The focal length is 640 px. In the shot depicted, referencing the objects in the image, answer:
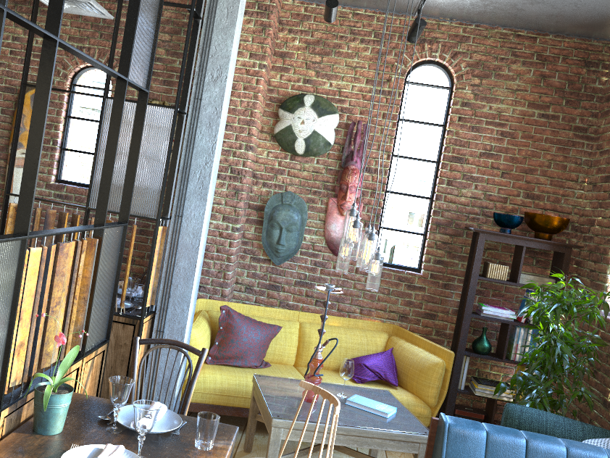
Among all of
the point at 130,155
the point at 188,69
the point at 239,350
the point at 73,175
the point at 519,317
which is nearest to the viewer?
the point at 130,155

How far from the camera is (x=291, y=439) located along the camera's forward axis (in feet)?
11.5

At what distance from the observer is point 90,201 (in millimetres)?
3715

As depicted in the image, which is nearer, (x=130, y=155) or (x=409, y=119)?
(x=130, y=155)

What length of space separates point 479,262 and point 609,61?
76.0 inches

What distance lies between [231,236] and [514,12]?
275 centimetres

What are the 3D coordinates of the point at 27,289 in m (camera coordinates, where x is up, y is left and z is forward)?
(-0.21, 0.98, 2.19)

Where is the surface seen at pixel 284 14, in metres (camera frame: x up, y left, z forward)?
(1.82, 0.18, 5.35)

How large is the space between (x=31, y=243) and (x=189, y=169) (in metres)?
1.05

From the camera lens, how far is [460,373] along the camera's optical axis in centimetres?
509

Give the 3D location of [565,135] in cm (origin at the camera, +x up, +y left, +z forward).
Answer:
(75, -209, 531)

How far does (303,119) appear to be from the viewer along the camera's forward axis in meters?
5.24

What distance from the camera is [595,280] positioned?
4861mm

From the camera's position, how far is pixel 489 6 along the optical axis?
4862 mm

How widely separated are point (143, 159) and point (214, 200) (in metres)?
1.43

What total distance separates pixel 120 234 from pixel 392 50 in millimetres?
3150

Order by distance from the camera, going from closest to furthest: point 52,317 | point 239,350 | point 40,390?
point 40,390 < point 52,317 < point 239,350

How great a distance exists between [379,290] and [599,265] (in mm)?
1643

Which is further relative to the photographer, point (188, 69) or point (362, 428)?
point (188, 69)

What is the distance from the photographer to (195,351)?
3045 millimetres

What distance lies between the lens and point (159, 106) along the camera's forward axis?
3670mm

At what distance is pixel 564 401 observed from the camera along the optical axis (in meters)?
4.06

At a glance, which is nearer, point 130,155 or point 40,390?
point 40,390
